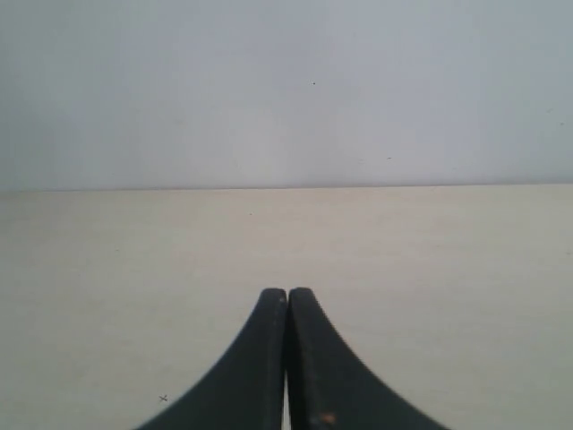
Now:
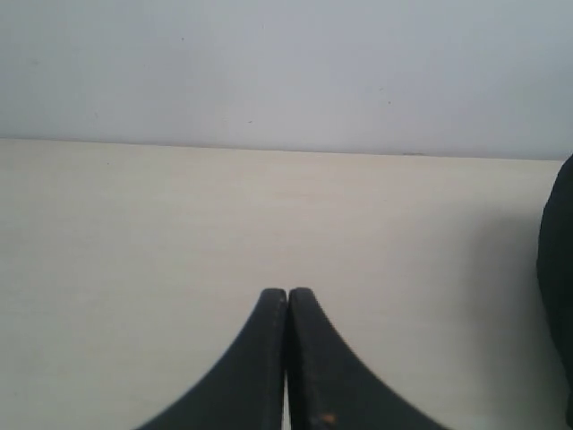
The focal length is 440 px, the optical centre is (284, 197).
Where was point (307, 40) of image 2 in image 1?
[455, 69]
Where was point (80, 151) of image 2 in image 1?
[226, 202]
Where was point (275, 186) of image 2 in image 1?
[427, 238]
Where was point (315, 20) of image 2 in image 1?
[464, 46]
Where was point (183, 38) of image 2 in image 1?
[316, 85]
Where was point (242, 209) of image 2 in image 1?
[393, 269]
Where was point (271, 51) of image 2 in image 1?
[412, 86]
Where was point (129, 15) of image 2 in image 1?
[263, 70]
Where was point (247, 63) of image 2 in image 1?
[385, 101]
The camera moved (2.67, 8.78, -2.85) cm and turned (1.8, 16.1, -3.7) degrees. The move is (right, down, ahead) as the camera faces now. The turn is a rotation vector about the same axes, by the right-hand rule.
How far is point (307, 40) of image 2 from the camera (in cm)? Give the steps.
Match in image 1: (455, 69)
Lens distortion: small
With the camera's turn undone = (455, 69) rotated by (-1.8, -16.1, 3.7) degrees = (330, 98)
Shift in y = 98 - 40 = 58 px
Pixels from centre = 98 - 197 = -99 px
Depth = (focal length × move down - pixels from centre × move ahead) / shift = (440 × 8.78 - (-99) × (-2.85)) / 58 = (3863.2 - 282.15) / 58 = 3581.05 / 58 = 61.7 cm
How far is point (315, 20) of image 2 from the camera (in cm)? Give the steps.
Match in image 1: (464, 46)
Lens distortion: small
With the camera's turn undone = (464, 46) rotated by (-1.8, -16.1, 3.7) degrees = (338, 79)
Shift in y = 79 - 20 = 59 px
Pixels from centre = 79 - 197 = -118 px
Depth = (focal length × move down - pixels from centre × move ahead) / shift = (440 × 8.78 - (-118) × (-2.85)) / 59 = (3863.2 - 336.3) / 59 = 3526.9 / 59 = 59.8 cm
